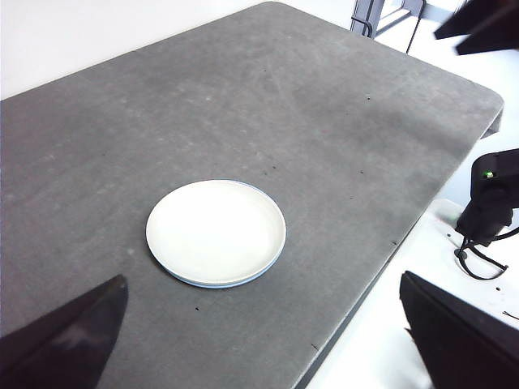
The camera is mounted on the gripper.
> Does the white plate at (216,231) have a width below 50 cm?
yes
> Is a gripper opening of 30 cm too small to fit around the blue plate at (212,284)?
no
